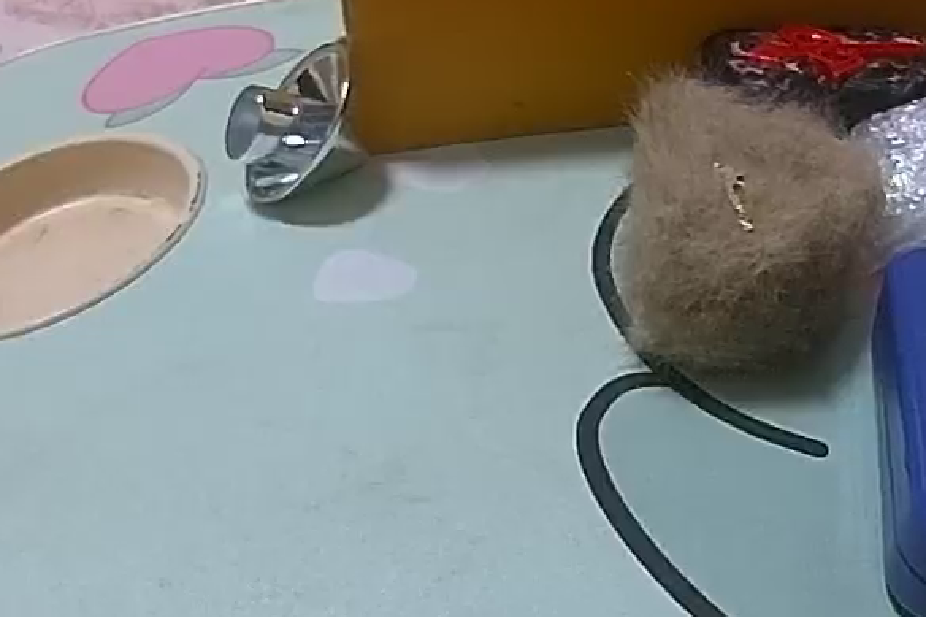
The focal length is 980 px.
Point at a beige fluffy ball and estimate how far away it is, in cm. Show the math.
Location: (755, 210)
Edges: (626, 213), (876, 251)
Size in pixels = √((876 - 626)² + (251 - 213)²) = 253 px
Real size ≈ 4.0 cm
Distance = focal length · real size / size in pixels = 980 · 4.0 / 253 = 15.5 cm
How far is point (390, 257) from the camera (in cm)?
18.0
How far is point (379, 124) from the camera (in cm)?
20.1
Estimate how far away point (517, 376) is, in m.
0.157
